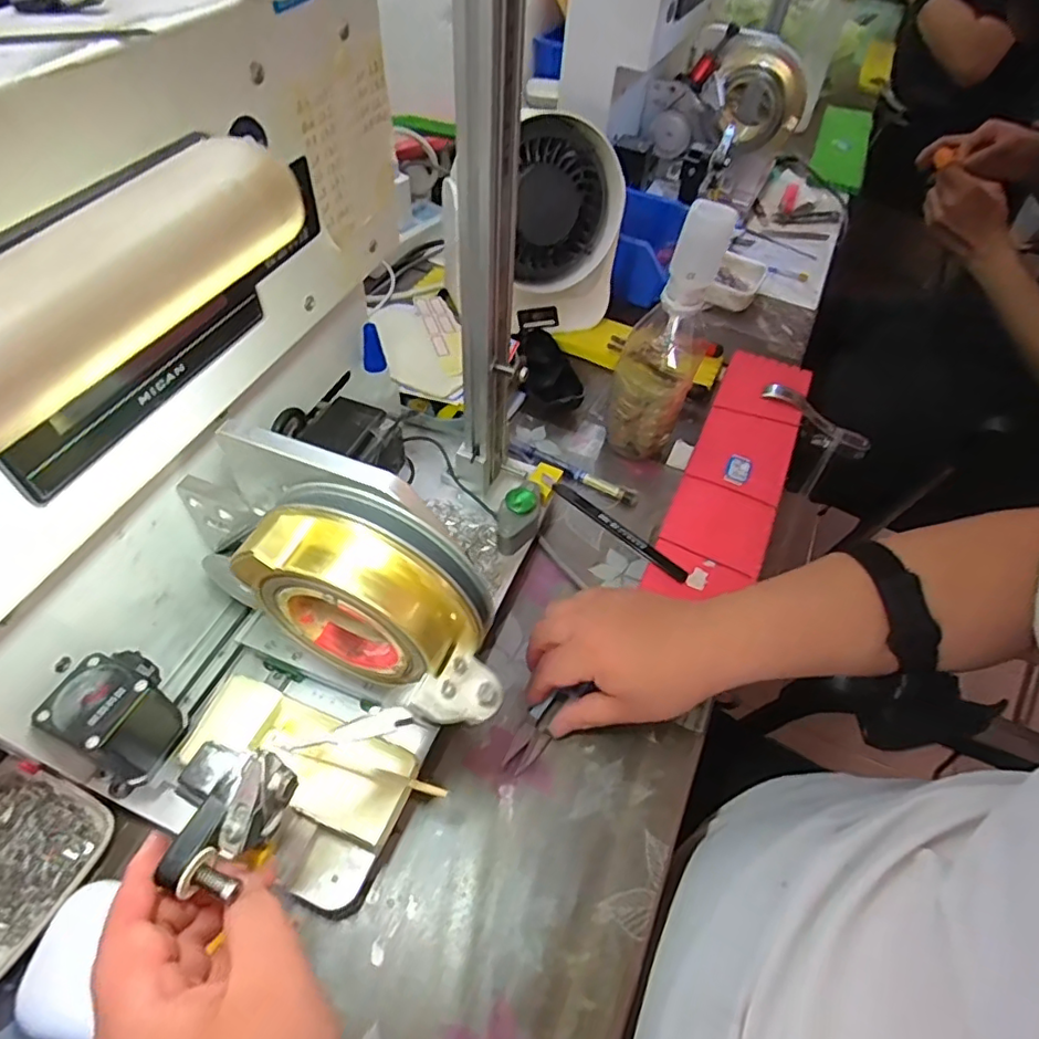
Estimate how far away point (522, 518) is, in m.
0.476
